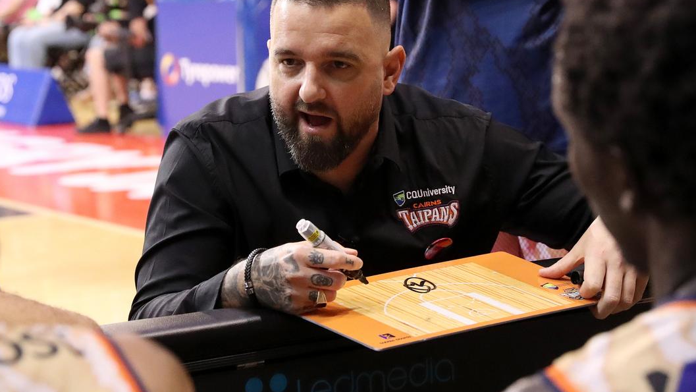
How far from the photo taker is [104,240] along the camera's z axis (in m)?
5.40

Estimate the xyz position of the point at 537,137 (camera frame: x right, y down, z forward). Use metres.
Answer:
(0.48, -0.15, 2.53)

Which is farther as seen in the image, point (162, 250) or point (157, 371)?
point (162, 250)

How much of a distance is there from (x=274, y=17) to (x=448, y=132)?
1.68 feet

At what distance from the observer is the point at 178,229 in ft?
6.79

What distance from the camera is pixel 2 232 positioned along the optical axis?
559 centimetres

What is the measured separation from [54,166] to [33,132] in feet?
6.37

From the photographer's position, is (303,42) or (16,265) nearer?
(303,42)

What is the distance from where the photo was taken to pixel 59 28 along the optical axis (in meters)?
10.4

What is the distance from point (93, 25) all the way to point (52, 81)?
2.74 ft

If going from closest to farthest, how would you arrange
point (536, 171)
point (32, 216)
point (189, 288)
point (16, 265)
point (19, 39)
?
point (189, 288)
point (536, 171)
point (16, 265)
point (32, 216)
point (19, 39)

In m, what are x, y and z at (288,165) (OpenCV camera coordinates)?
(-0.13, -0.07, 2.19)

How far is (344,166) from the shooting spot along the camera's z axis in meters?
2.28

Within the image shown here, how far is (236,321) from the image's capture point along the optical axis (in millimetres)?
1603

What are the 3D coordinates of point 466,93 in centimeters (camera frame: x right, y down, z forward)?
(30, -26, 255)

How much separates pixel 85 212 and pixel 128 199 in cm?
37

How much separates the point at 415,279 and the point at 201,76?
654cm

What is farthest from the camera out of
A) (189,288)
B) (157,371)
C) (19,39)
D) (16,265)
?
(19,39)

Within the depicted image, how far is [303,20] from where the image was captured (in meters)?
2.14

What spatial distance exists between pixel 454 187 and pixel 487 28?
42cm

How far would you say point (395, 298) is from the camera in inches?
70.1

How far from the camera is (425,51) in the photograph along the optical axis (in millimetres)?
2553

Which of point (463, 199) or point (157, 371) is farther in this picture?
point (463, 199)
